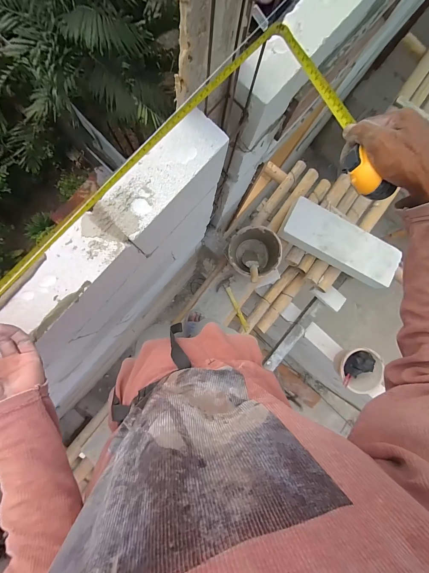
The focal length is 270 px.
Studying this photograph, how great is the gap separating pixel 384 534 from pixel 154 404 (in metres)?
0.251

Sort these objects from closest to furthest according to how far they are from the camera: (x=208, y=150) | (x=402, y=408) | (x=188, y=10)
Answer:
1. (x=402, y=408)
2. (x=188, y=10)
3. (x=208, y=150)

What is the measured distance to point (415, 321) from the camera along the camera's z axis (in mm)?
313

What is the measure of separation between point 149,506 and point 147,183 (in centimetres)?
48.0

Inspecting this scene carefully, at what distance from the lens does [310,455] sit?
9.12 inches

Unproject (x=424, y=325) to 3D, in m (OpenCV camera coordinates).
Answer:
(0.239, 0.045, 0.305)

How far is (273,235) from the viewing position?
121.9cm

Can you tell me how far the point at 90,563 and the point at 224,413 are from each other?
0.188 metres

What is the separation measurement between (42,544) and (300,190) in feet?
4.807

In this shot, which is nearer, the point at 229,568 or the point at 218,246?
the point at 229,568

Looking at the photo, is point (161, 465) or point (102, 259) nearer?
point (161, 465)

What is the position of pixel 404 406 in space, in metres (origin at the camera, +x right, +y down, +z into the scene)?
(0.195, 0.123, 0.274)

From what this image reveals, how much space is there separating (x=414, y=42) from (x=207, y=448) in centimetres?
226.4

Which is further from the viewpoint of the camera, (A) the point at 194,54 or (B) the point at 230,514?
(A) the point at 194,54

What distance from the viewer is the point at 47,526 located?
0.938 ft

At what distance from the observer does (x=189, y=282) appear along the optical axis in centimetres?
289.3

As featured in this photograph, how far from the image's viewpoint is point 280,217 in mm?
1354

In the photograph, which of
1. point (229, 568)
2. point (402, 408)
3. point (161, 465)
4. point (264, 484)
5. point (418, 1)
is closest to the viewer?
point (229, 568)

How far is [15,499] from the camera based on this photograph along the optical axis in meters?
0.286

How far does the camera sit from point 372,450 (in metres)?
0.250

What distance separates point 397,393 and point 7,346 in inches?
19.48

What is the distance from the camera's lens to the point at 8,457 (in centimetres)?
28.9

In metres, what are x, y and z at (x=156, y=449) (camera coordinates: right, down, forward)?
(-0.055, 0.155, 0.255)
